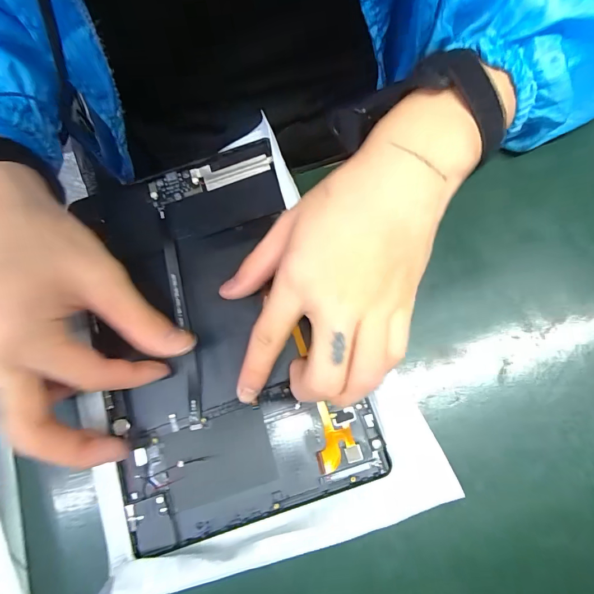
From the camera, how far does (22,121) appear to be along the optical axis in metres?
0.225

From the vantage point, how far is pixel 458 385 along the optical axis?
0.736ft

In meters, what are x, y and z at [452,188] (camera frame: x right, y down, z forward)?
(0.085, -0.060, 0.201)

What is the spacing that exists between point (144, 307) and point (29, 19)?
17.4cm

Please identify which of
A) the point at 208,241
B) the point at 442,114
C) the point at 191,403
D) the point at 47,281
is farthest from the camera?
the point at 208,241

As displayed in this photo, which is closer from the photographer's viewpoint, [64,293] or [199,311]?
[64,293]

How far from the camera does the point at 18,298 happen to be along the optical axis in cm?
16.7

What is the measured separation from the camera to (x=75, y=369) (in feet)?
0.606

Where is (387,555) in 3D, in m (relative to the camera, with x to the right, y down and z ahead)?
(0.051, 0.144, 0.205)

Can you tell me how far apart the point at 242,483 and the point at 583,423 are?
0.202 m

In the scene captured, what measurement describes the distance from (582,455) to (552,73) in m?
0.215

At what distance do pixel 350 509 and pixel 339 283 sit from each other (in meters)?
0.128

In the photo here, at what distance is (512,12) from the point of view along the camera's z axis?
0.639 feet

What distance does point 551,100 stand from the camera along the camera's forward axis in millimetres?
211

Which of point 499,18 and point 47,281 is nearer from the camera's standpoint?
point 47,281

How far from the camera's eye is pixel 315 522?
0.673 feet

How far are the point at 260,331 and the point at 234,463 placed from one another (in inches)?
3.30

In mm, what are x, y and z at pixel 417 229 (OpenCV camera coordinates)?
(65, -36, 196)

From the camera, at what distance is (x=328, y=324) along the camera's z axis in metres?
0.188

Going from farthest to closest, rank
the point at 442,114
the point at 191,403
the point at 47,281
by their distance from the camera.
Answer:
the point at 191,403, the point at 442,114, the point at 47,281

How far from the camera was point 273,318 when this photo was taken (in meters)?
0.206

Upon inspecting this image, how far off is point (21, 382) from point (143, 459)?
0.083 meters

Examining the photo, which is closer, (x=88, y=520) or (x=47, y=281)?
(x=47, y=281)
